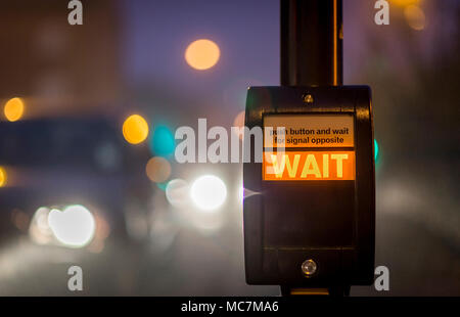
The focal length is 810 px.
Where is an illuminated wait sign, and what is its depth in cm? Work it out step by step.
Position in the image: (309, 147)
Endpoints: (264, 149), (354, 144)
Span in the image = √((354 − 264)² + (149 − 144)²) = 90 px
Physical span ≈ 13.2 cm
Distance from the camera = focal length × physical span ÷ span in the image = 810 × 13.2 ÷ 90 = 118.8 cm
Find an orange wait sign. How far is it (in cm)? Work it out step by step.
Position in the image: (308, 166)
Endpoints: (262, 166), (354, 165)
Span in the image = √((354 − 262)² + (166 − 165)²) = 92 px
Physical span ≈ 13.4 cm
Distance from the camera = focal length × physical span ÷ span in the image = 810 × 13.4 ÷ 92 = 118.0 cm
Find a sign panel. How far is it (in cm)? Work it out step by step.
Position in the image: (309, 131)
Endpoints: (266, 130), (353, 131)
Span in the image = √((353 − 266)² + (131 − 130)²) = 87 px
Physical span ≈ 12.7 cm
Distance from the camera = focal length × physical span ÷ span in the image = 810 × 12.7 ÷ 87 = 118.2 cm
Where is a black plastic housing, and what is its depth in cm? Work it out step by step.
Position in the image: (311, 202)
Endpoints: (307, 286), (317, 88)
Span in the image = √((317 − 307)² + (286 − 88)²) = 198 px
Physical span ≈ 28.9 cm
Distance from the camera = focal length × physical span ÷ span in the image = 810 × 28.9 ÷ 198 = 118.2 cm
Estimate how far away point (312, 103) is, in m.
1.200
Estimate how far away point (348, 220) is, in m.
1.180
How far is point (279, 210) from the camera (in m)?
1.182
